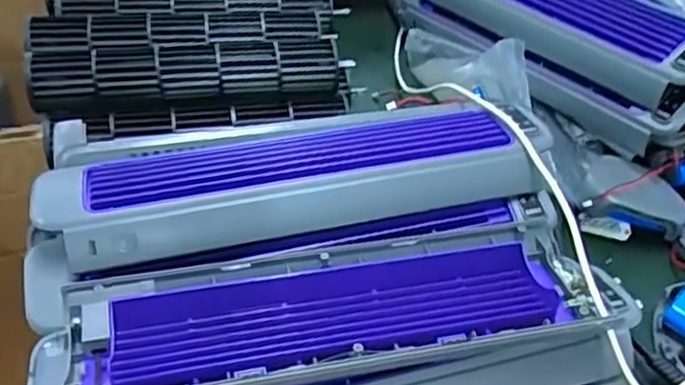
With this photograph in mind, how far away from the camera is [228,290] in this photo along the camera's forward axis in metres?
0.350

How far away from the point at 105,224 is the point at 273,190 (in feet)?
0.292

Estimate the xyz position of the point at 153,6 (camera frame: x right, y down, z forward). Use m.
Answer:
(-0.152, -0.150, 0.560)

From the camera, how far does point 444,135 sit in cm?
43.3

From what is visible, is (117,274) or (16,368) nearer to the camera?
(117,274)

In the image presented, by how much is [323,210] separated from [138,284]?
0.106 metres

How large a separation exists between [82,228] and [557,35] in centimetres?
36.4

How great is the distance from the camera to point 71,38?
0.501 m

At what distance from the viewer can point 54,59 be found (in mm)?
501

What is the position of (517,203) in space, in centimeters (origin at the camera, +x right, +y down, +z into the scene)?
(10.5, 0.7, 41.0)

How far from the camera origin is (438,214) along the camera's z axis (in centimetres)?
40.0

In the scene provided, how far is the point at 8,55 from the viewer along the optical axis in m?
1.061

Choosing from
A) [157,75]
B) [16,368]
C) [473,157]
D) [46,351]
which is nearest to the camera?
[46,351]

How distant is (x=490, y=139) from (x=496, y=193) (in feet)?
0.121

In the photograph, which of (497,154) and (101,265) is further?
(497,154)

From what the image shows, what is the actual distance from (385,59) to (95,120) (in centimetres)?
28.3

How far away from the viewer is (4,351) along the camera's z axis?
948 mm

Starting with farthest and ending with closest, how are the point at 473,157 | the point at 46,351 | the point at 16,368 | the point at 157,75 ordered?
the point at 16,368
the point at 157,75
the point at 473,157
the point at 46,351

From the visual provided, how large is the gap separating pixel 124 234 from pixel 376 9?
46.8 centimetres

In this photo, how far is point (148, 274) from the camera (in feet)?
1.157

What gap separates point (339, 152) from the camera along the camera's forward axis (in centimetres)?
43.8

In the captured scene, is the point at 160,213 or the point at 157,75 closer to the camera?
the point at 160,213

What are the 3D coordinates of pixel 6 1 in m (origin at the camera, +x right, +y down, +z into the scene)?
(-0.494, -0.281, 1.022)
